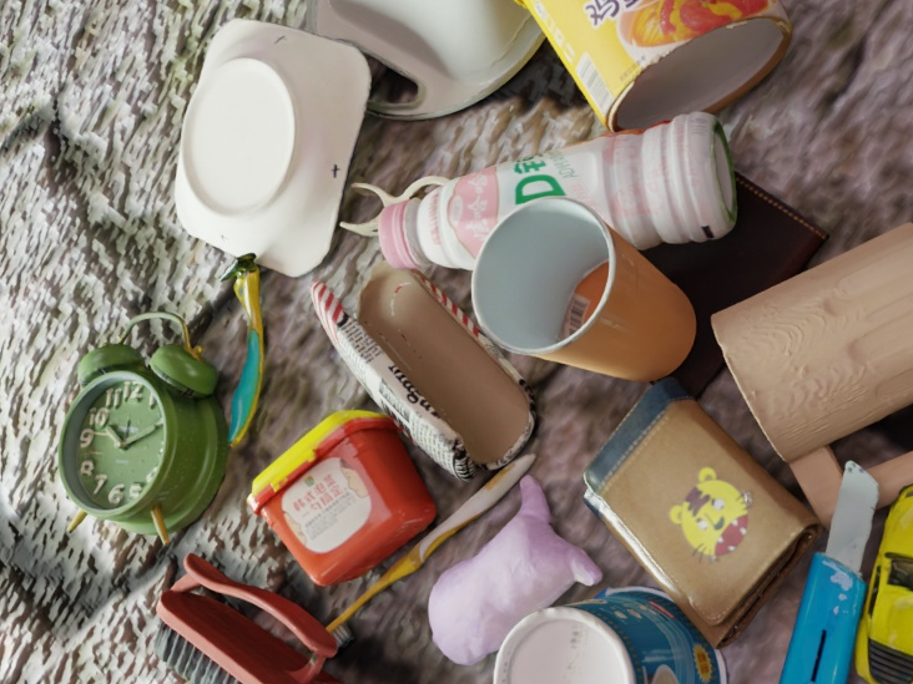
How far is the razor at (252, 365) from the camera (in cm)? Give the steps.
Edges: (239, 257), (242, 440)
Physical span across the view ≈ 12.6 cm
Span in pixels = sqrt((242 - 239)^2 + (440 - 257)^2) = 183 px
Focal length ≈ 1140 px
Depth = focal length * physical span / span in pixels = 1140 * 12.6 / 183 = 78.5 cm
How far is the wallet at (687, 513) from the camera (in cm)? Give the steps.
Edges: (611, 434), (773, 592)
Physical span across the view ≈ 11.7 cm
Span in pixels = sqrt((773 - 611)^2 + (592 - 434)^2) = 226 px
Depth = focal length * physical span / span in pixels = 1140 * 11.7 / 226 = 59.0 cm
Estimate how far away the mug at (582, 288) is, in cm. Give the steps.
Edges: (472, 308), (694, 309)
Physical span across the view ≈ 11.4 cm
Span in pixels = sqrt((694 - 472)^2 + (309 - 308)^2) = 222 px
Depth = focal length * physical span / span in pixels = 1140 * 11.4 / 222 = 58.5 cm
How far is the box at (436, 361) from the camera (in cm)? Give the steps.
Edges: (319, 280), (496, 470)
Physical span across the view ≈ 15.5 cm
Span in pixels = sqrt((496 - 319)^2 + (470 - 280)^2) = 260 px
Depth = focal length * physical span / span in pixels = 1140 * 15.5 / 260 = 68.0 cm
